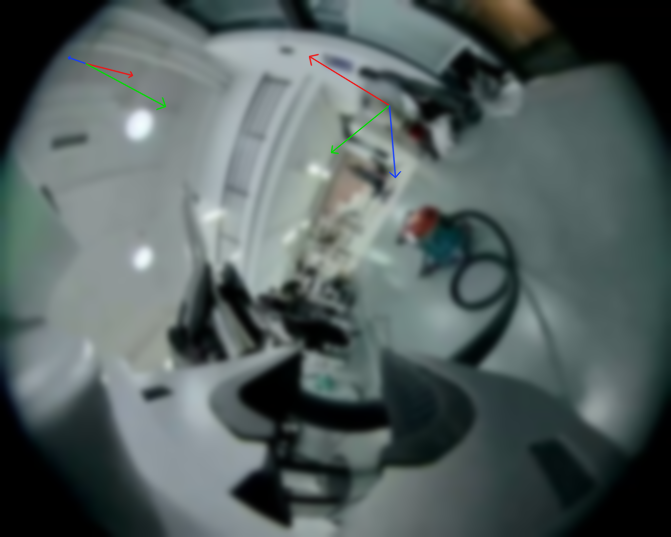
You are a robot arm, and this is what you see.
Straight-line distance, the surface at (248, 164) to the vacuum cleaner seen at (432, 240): 4.01 meters.
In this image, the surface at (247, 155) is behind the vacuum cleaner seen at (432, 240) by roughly 1.82 meters.
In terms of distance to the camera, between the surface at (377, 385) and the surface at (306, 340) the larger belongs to the surface at (306, 340).
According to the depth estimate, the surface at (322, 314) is 2.05 meters from the camera.
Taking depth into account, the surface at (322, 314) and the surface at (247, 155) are 3.78 meters apart.
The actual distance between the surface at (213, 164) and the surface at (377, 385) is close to 5.42 meters.
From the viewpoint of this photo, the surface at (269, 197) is 3.10 meters away.
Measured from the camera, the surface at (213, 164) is 2.88 meters away.
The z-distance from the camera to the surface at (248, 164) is 2.90 meters.
